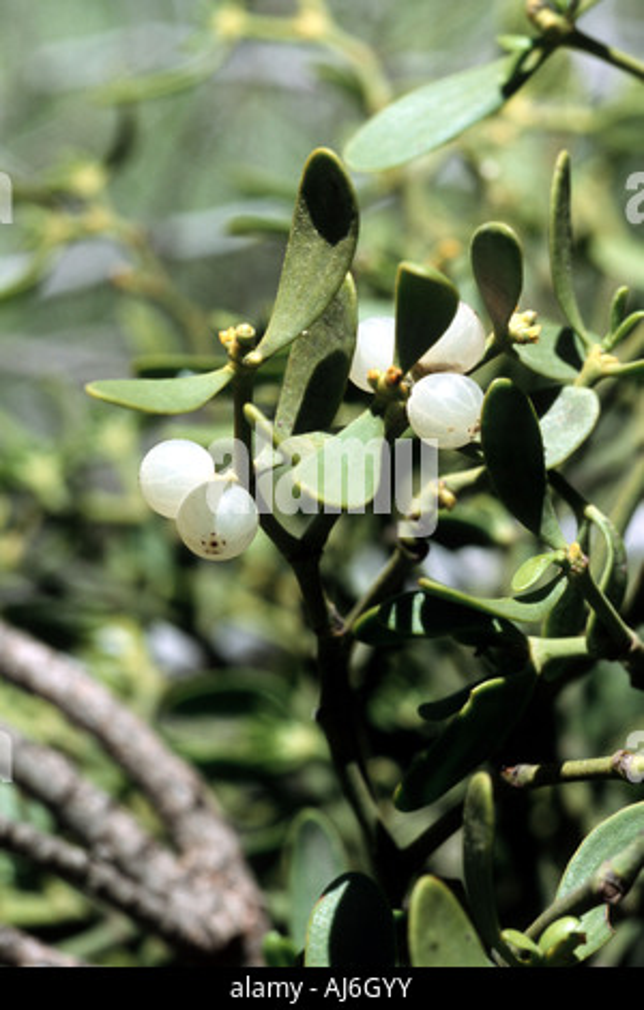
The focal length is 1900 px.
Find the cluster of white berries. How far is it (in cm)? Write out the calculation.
Pixel: (438, 372)
Opposite edges: (368, 319), (479, 420)
Apparent span = sqrt((479 - 368)^2 + (420 - 319)^2) = 150 px
True span ≈ 1.6 cm
Depth = focal length * true span / apparent span = 1900 * 1.6 / 150 = 20.3 cm
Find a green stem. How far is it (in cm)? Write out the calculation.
Pixel: (342, 723)
Opposite edges: (303, 555), (393, 895)
Apparent span = sqrt((393 - 303)^2 + (895 - 555)^2) = 352 px
True span ≈ 4.1 cm
Depth = focal length * true span / apparent span = 1900 * 4.1 / 352 = 22.1 cm
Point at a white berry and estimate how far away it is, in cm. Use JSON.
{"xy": [217, 518], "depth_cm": 19.5}
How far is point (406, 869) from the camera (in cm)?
21.9
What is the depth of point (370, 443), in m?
0.194
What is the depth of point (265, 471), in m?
0.199
